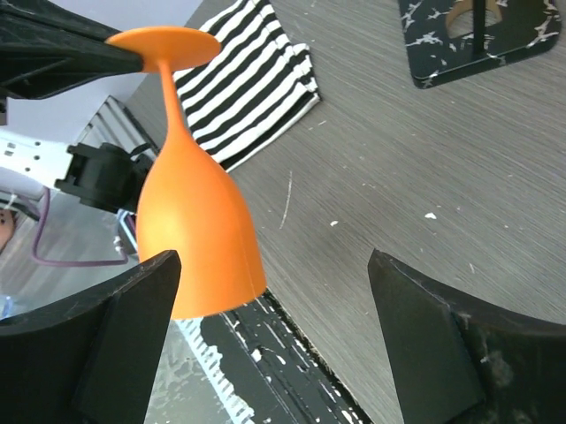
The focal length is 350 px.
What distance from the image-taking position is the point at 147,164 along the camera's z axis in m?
0.591

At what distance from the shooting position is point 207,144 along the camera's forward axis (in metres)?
0.519

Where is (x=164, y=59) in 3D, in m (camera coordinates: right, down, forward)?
(-0.071, -0.098, 0.216)

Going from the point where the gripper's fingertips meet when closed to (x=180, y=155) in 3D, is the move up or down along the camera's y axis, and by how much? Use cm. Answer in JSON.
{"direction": "up", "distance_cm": 5.6}

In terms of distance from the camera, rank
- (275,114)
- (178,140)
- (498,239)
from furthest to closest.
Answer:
(275,114) → (498,239) → (178,140)

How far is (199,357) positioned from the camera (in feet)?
1.484

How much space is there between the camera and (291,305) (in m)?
0.410

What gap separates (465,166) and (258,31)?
37.9cm

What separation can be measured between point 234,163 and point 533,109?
35.6 cm

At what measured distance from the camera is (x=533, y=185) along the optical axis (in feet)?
1.062

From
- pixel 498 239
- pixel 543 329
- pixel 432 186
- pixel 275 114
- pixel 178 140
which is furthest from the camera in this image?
pixel 275 114

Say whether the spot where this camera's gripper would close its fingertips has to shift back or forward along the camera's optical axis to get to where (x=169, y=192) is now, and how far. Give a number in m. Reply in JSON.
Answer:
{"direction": "forward", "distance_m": 0.062}

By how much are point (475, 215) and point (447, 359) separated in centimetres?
30.5

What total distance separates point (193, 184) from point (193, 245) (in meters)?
0.037

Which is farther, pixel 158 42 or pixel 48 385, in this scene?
pixel 158 42

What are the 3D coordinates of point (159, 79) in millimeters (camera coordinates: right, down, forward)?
(-224, -257, 651)

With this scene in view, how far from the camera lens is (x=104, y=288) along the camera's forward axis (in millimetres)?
98

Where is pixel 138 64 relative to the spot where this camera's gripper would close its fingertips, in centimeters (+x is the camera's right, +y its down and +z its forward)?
(-8.2, -11.0, 5.9)

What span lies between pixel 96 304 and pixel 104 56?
0.543 feet

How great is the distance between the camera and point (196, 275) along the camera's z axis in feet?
0.668

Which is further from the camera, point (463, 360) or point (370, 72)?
point (370, 72)

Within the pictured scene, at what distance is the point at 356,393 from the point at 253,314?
148mm

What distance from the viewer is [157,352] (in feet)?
0.405

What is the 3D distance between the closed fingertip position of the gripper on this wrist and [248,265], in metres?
0.074

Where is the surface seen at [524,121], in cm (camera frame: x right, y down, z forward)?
(24.4, -9.4, 34.0)

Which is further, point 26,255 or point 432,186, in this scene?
point 26,255

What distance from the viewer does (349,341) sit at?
1.208ft
